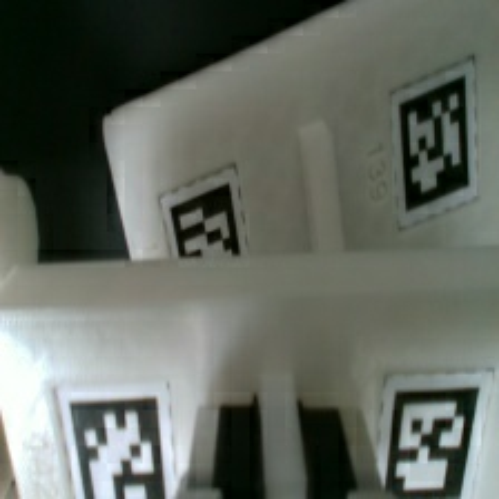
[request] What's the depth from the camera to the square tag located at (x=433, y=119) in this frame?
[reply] 107 millimeters
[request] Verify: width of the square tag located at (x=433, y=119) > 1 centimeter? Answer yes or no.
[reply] Yes
